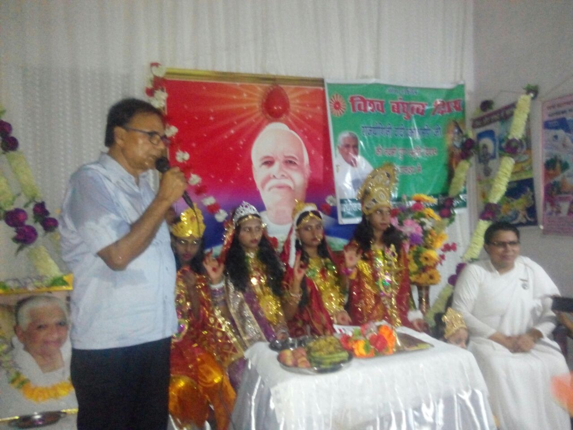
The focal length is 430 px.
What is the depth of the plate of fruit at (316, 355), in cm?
185.6
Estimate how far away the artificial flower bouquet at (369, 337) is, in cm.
199.3
